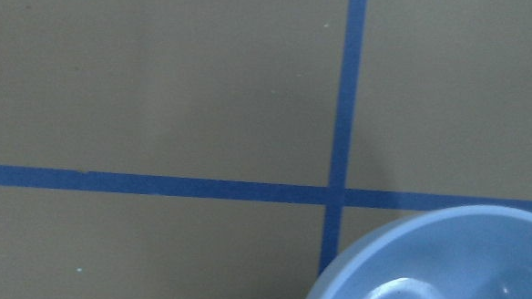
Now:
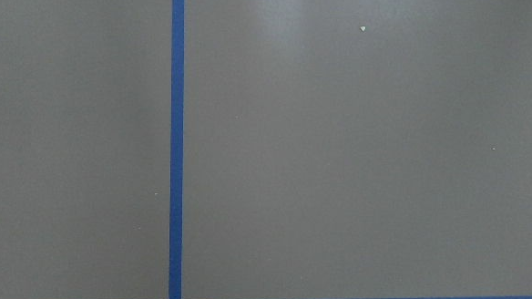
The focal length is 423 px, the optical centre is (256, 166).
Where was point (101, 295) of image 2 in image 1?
[235, 170]
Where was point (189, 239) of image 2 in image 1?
[363, 100]
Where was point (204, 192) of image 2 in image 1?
[390, 35]
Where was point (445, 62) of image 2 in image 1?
out of view
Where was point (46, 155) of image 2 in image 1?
out of view
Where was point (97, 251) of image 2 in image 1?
[233, 103]
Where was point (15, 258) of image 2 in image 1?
[109, 102]
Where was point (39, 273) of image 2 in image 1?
[146, 129]
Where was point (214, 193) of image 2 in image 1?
[403, 38]
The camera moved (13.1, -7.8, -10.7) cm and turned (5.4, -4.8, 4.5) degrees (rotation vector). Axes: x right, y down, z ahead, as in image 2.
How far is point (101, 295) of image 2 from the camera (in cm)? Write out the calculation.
Match in image 1: (235, 170)
Lens distortion: small
With the camera's turn undone = (235, 170) rotated by (-5.4, 4.8, -4.5) degrees = (272, 210)
Parallax in x = 272 - 101 = 171 px
Pixels from centre = 272 - 256 = 16 px
Depth = (focal length * move right - pixels from centre * move ahead) / parallax = (423 * 13.1 - 16 * (-10.7)) / 171 = (5541.3 - (-171.2)) / 171 = 5712.5 / 171 = 33.4 cm
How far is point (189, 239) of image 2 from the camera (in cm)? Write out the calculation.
Match in image 1: (363, 100)
Lens distortion: small
With the camera's turn undone = (363, 100) rotated by (-5.4, 4.8, -4.5) degrees = (396, 130)
Parallax in x = 396 - 189 = 207 px
Pixels from centre = 396 - 256 = 140 px
Depth = (focal length * move right - pixels from centre * move ahead) / parallax = (423 * 13.1 - 140 * (-10.7)) / 207 = (5541.3 - (-1498)) / 207 = 7039.3 / 207 = 34.0 cm
